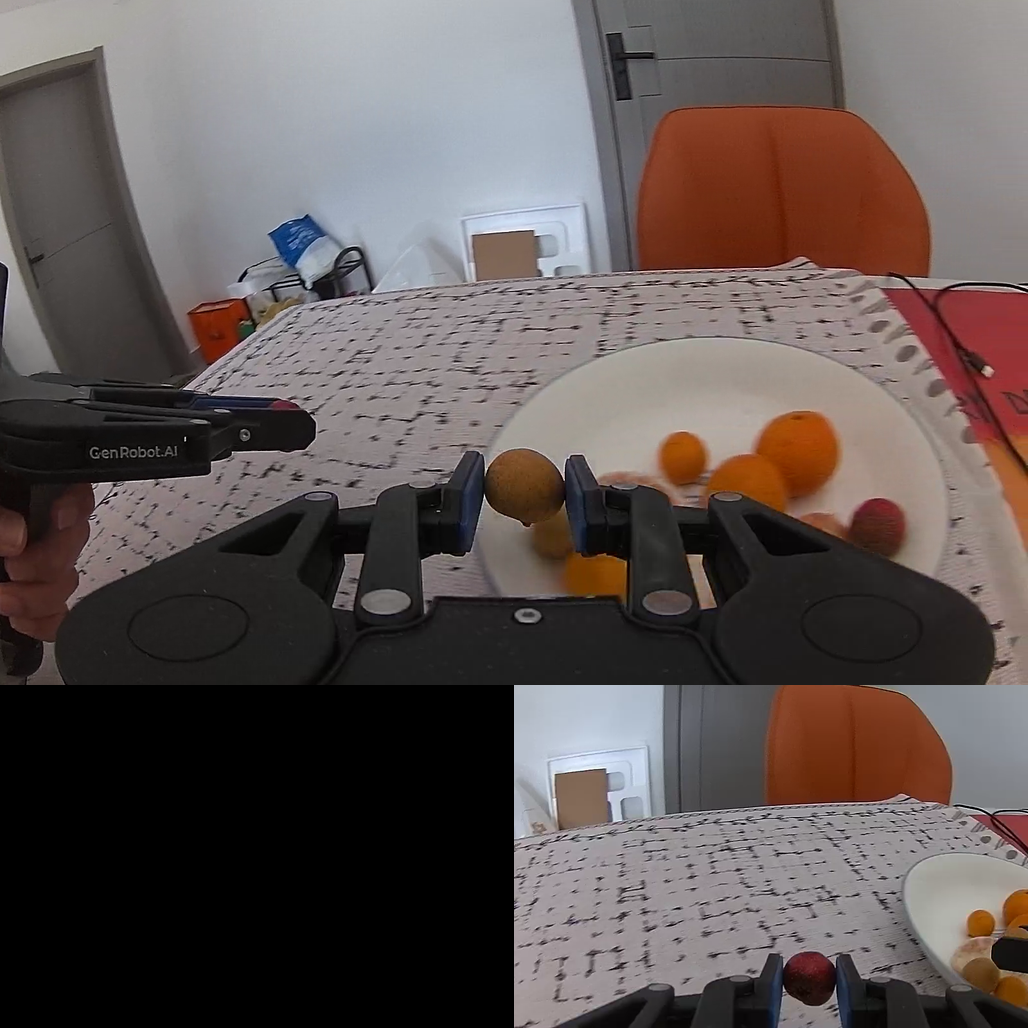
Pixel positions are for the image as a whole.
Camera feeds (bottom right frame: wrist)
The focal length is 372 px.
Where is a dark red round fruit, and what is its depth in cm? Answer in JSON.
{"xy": [809, 977], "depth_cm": 13.3}
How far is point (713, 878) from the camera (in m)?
0.321
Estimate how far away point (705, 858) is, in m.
0.347
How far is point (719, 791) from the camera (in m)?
1.634
